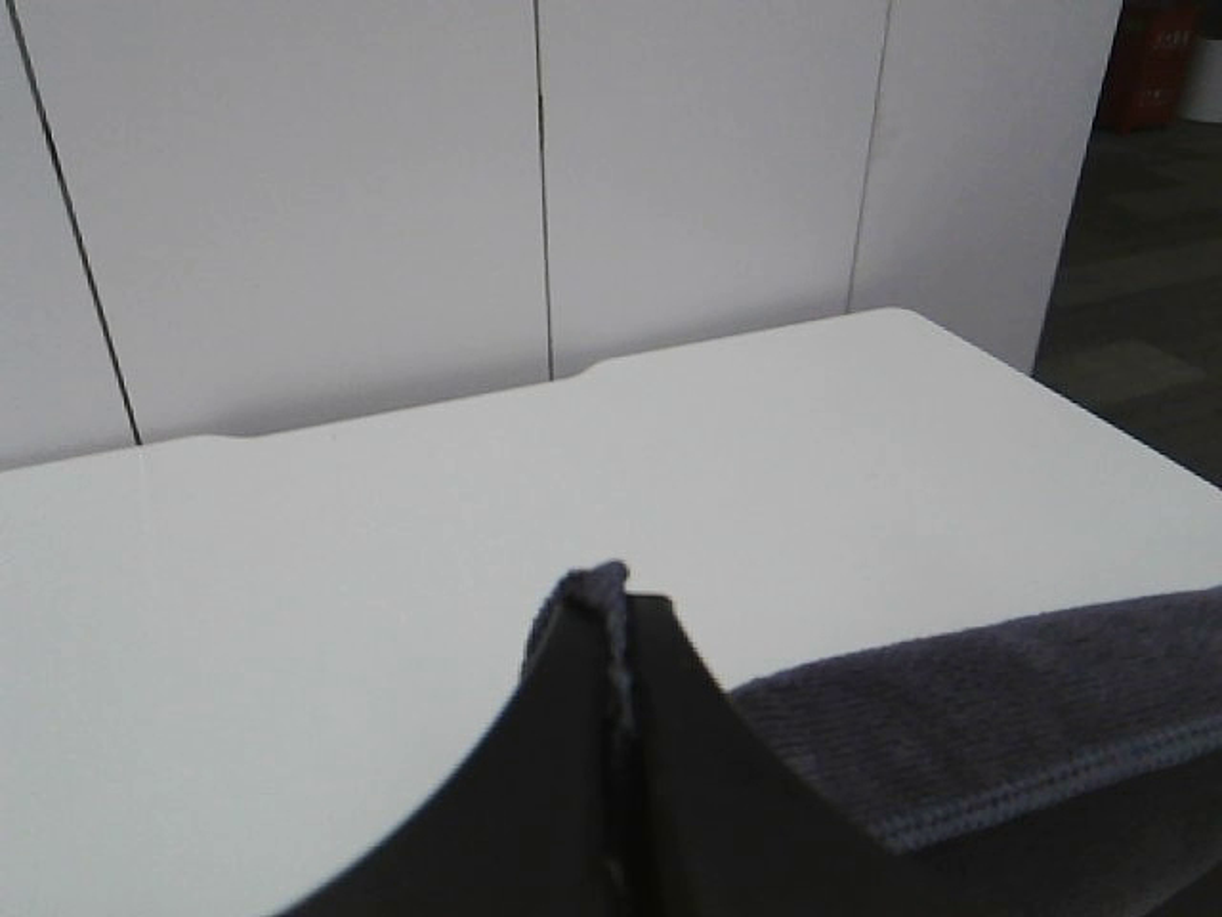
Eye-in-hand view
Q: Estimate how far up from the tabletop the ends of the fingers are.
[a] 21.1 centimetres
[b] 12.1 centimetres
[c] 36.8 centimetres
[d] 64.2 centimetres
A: c
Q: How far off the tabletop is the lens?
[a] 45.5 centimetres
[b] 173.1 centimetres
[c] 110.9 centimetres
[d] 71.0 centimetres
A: a
